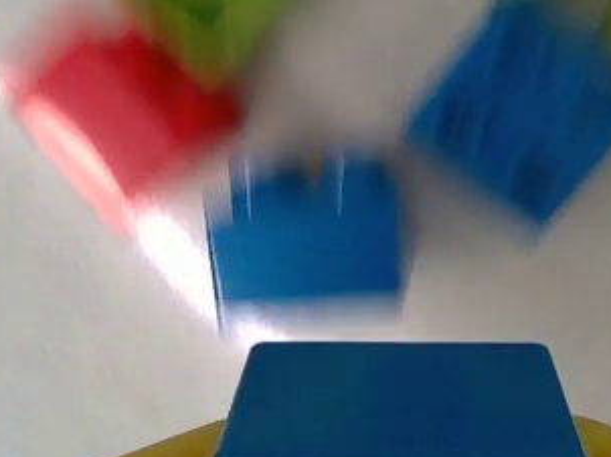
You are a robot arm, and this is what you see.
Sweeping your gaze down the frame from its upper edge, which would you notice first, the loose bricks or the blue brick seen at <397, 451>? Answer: the loose bricks
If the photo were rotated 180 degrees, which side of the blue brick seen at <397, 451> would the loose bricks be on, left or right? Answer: left
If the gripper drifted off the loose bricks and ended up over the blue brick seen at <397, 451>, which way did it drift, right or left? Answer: left
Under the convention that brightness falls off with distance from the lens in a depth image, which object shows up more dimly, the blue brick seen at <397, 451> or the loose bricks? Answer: the loose bricks
